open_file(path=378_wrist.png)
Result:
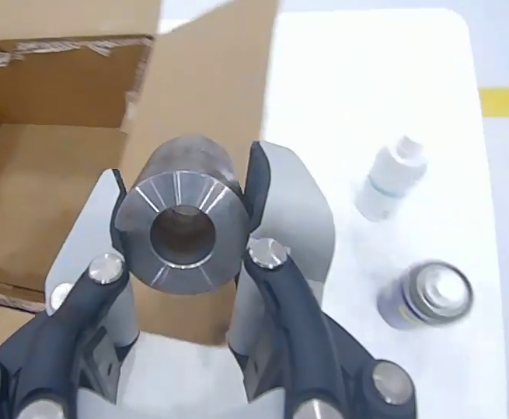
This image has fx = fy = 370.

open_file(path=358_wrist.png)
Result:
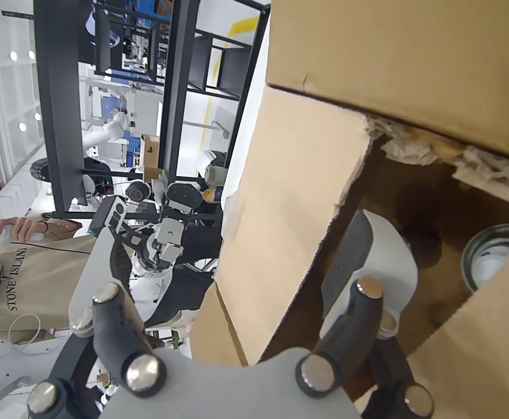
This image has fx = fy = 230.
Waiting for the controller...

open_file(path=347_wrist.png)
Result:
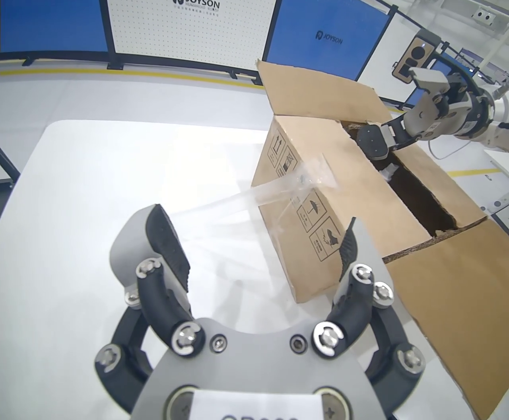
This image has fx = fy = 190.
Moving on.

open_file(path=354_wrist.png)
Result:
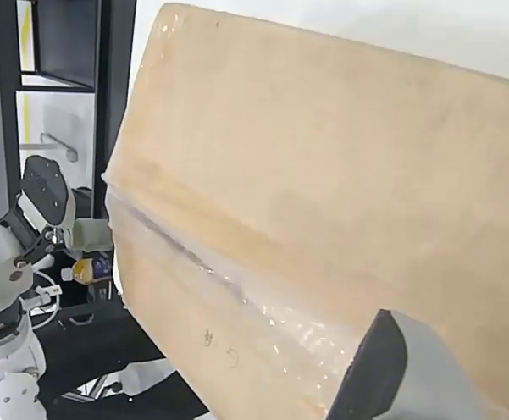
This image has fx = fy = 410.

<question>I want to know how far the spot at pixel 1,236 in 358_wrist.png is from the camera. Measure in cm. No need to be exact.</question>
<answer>61</answer>
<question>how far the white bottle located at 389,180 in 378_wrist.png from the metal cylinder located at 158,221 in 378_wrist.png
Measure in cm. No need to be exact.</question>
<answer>25</answer>
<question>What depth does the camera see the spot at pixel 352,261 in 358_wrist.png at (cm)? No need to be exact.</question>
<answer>9</answer>
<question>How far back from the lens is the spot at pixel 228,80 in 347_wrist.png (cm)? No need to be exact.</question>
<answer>211</answer>
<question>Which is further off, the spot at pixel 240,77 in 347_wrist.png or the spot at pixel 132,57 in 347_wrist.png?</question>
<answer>spot at pixel 240,77 in 347_wrist.png</answer>
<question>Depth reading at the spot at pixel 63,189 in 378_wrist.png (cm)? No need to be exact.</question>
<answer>43</answer>
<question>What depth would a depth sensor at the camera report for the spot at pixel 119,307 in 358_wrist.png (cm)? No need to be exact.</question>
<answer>7</answer>
